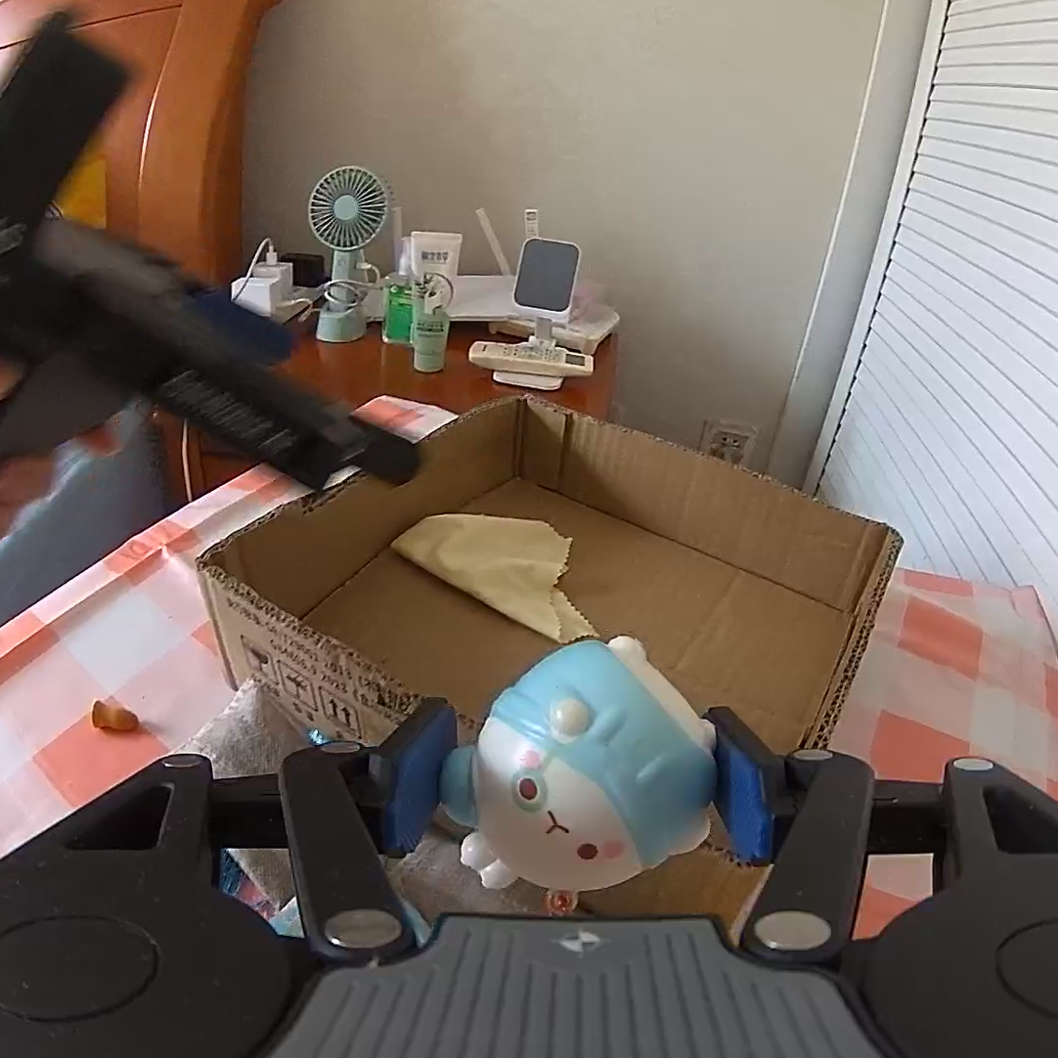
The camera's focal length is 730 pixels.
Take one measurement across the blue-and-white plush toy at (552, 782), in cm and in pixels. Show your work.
True span ≈ 4.6 cm
Endpoints: (465, 824), (698, 714)
Apparent span = √((698 - 465)² + (824 - 714)²) = 258 px
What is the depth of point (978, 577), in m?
0.564
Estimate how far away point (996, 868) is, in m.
0.065
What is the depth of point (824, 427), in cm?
101.6
